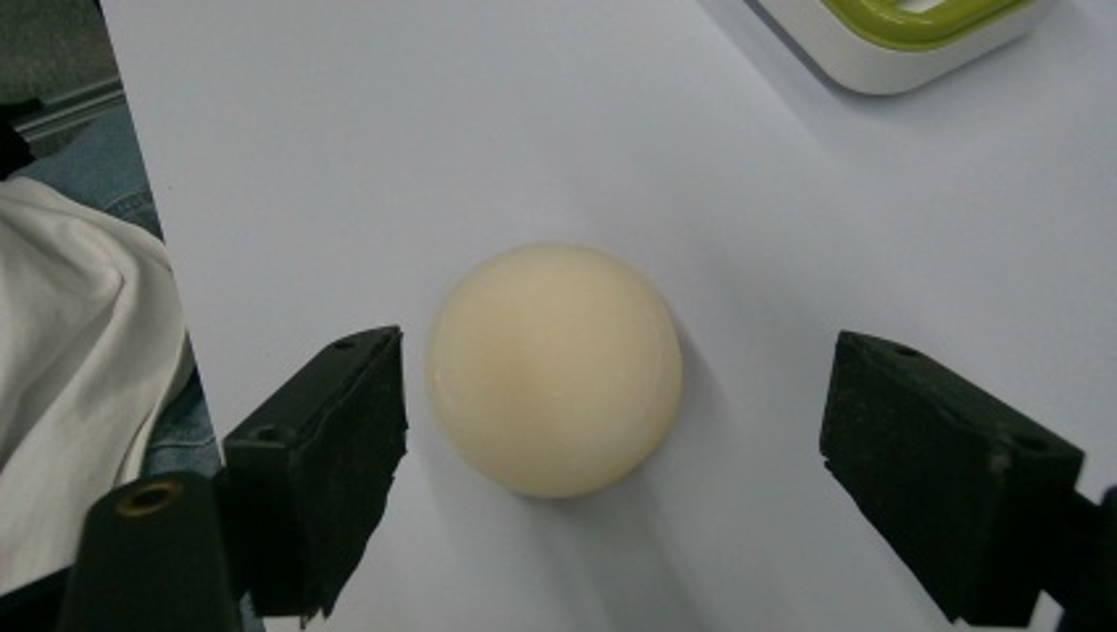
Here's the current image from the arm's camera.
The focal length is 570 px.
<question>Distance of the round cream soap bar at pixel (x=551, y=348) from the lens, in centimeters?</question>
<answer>Maybe 14.0 cm.</answer>
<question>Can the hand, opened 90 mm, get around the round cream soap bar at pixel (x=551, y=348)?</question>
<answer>Yep.</answer>
